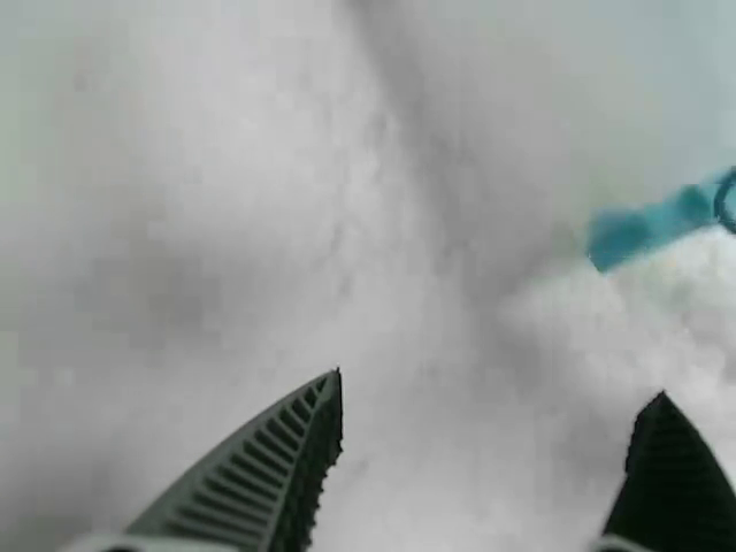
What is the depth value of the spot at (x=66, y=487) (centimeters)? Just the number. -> 19.0
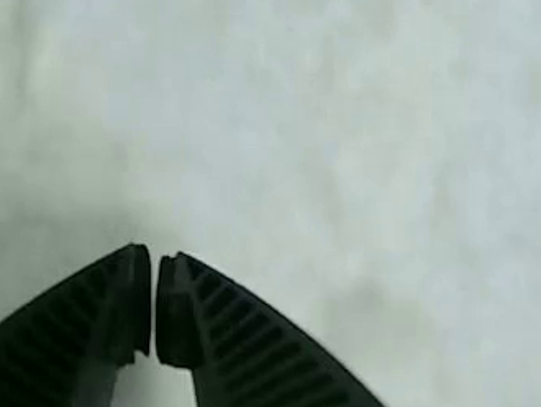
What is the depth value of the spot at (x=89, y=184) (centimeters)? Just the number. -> 14.6
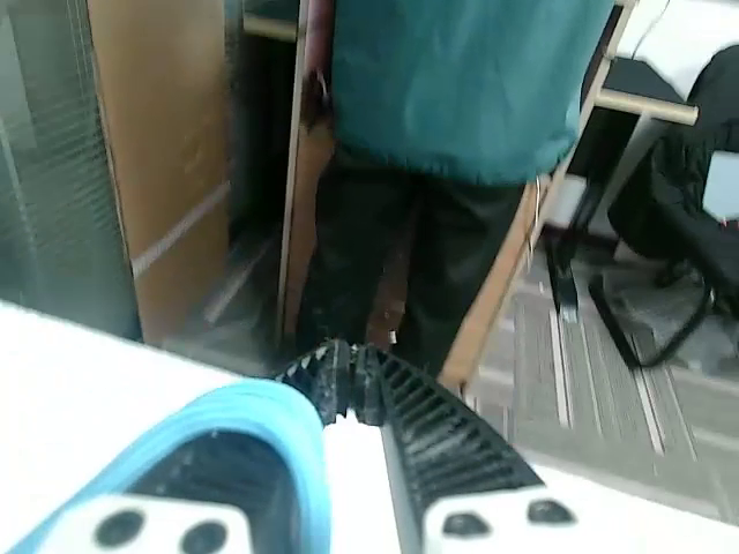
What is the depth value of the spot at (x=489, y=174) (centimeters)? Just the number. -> 67.1
